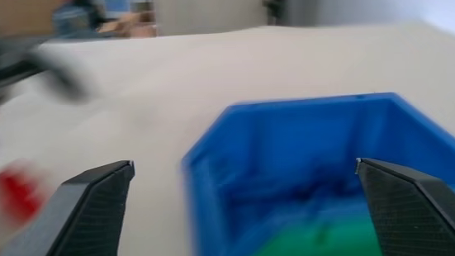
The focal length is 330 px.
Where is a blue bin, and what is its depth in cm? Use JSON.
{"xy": [271, 168], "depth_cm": 26.8}
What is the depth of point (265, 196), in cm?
25.5
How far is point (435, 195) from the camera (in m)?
0.07
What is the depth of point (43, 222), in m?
0.06
